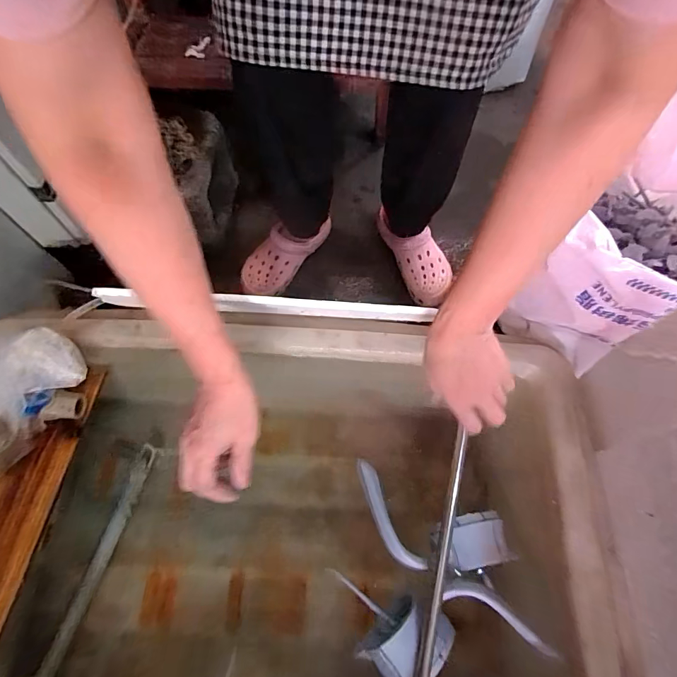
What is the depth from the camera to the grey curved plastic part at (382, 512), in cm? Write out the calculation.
Edges: (358, 460), (421, 571)
Actual size across the view ≈ 15.4 cm
Size in the image = √((421 - 358)² + (571 - 460)²) = 128 px
Focal length ≈ 420 px
Distance = focal length · actual size / size in the image = 420 · 15.4 / 128 = 50.5 cm
